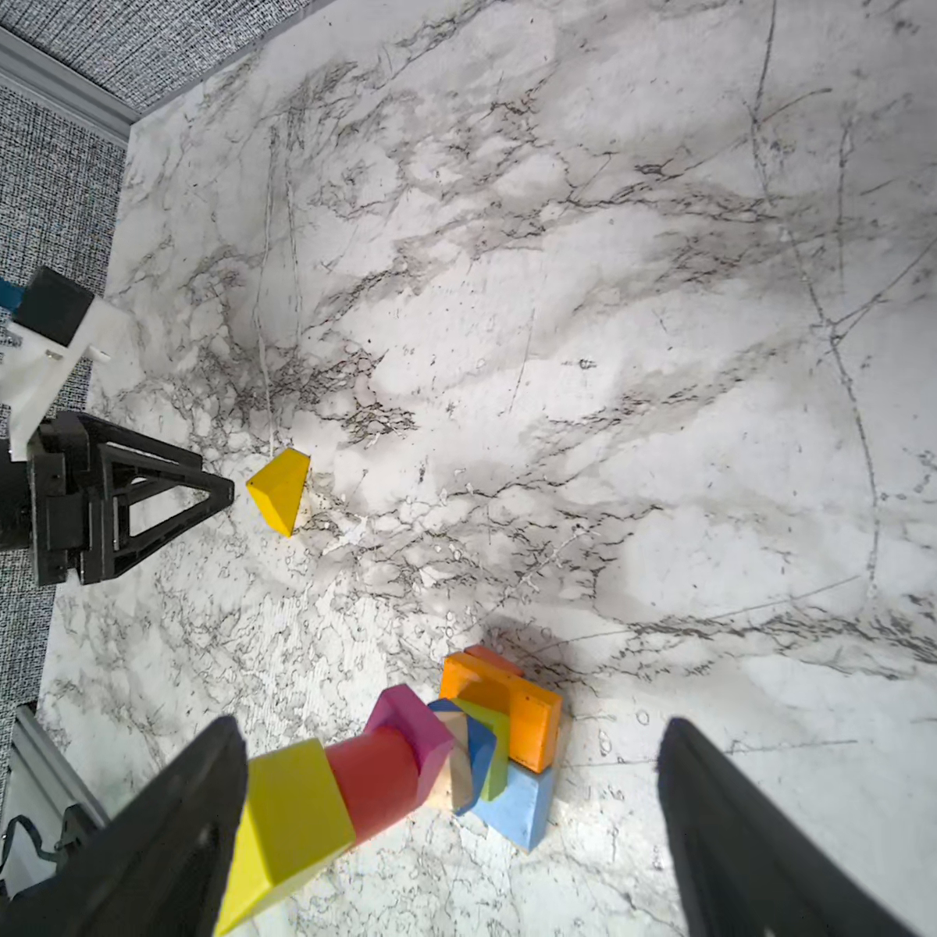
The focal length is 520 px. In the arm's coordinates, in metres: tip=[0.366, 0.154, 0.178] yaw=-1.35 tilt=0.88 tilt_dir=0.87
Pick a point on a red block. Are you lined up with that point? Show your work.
Red block: pixel (377, 775)
Going straight down, the gripper lands at: (672, 639)
Gap right in the picture ≈ -0.071 m
Gap up in the picture ≈ -0.034 m
Picture right, in the arm's axes = (cos(yaw), sin(yaw)) = (cos(-1.35), sin(-1.35)) = (0.219, -0.976)
Picture up, in the arm's axes = (-sin(yaw), cos(yaw)) = (0.976, 0.219)
Move = gap right × picture right + gap up × picture up = -0.071 × (0.219, -0.976) + (-0.034) × (0.976, 0.219) = (-0.049, 0.062) m
Target = tip + move = (0.366, 0.154) + (-0.049, 0.062) = (0.317, 0.216) m
Distance to move = √((-0.049)² + 0.062²) = 0.079 m
Lined up (within 0.02 m)? 0.079 ≥ 0.02, so no
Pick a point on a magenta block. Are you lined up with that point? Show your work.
Magenta block: pixel (410, 723)
Going straight down, the gripper lands at: (672, 639)
Gap right in the picture ≈ -0.074 m
Gap up in the picture ≈ -0.024 m
Picture right, in the arm's axes = (cos(yaw), sin(yaw)) = (cos(-1.35), sin(-1.35)) = (0.219, -0.976)
Picture up, in the arm's axes = (-sin(yaw), cos(yaw)) = (0.976, 0.219)
Move = gap right × picture right + gap up × picture up = -0.074 × (0.219, -0.976) + (-0.024) × (0.976, 0.219) = (-0.040, 0.067) m
Target = tip + move = (0.366, 0.154) + (-0.040, 0.067) = (0.326, 0.221) m
Distance to move = √((-0.040)² + 0.067²) = 0.078 m
Lined up (within 0.02 m)? 0.078 ≥ 0.02, so no
